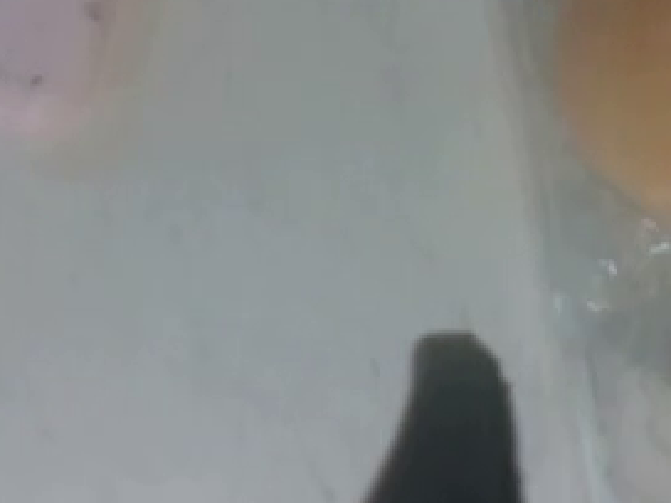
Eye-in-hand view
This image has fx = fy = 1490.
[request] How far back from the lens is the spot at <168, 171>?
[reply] About 22.5cm
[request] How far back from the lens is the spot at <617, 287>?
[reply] About 22.5cm
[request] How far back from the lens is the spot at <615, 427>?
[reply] About 23.0cm
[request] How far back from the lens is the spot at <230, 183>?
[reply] About 22.5cm
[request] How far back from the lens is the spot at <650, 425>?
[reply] About 23.0cm
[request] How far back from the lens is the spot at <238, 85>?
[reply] About 22.3cm
